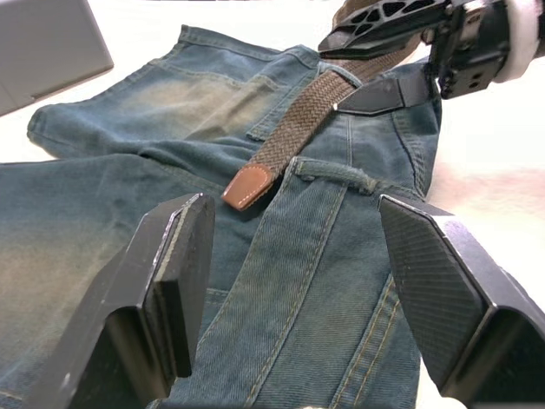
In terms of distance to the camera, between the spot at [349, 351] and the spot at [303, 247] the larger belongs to the spot at [303, 247].
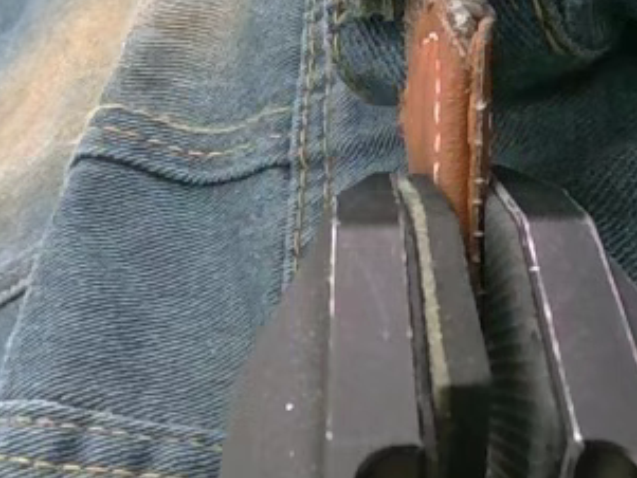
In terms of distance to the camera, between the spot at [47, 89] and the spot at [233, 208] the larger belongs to the spot at [47, 89].
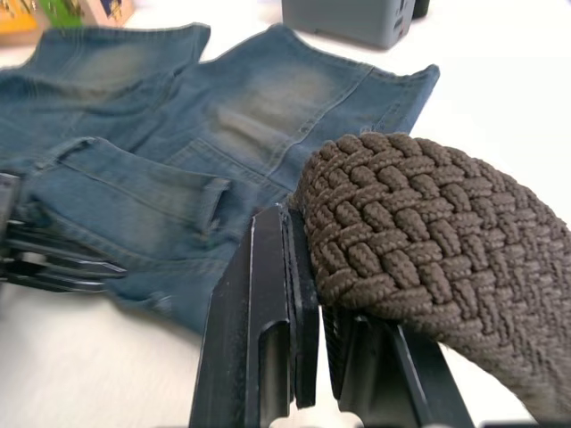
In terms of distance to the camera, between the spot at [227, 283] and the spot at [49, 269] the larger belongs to the spot at [49, 269].
